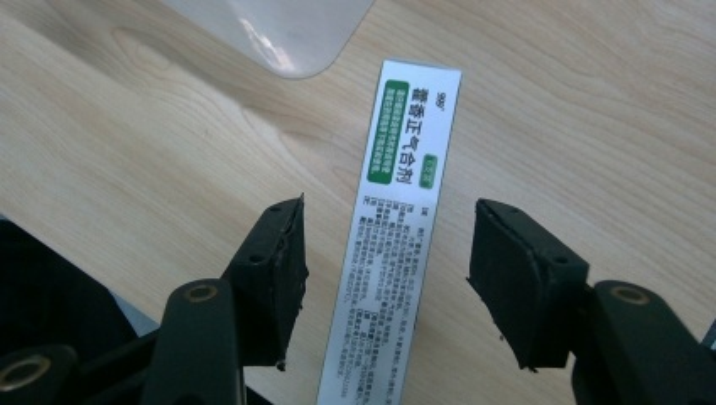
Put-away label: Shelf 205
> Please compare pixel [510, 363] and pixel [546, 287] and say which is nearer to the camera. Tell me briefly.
Between pixel [546, 287] and pixel [510, 363], the nearer to the camera turns out to be pixel [546, 287].
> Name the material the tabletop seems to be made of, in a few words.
Wood or wood-look laminate
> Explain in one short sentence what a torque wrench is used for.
A torque wrench is used to tighten a bolt or nut to a specific torque.
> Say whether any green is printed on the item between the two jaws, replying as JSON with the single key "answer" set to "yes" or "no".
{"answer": "yes"}
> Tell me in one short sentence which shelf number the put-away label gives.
The label gives shelf 205.
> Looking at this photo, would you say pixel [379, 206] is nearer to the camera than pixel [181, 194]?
Yes
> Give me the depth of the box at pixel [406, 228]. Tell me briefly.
Along the camera's viewing axis, the box at pixel [406, 228] is 12.3 cm out.
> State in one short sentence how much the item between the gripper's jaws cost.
The photo doesn't show what it cost, so I can't tell.
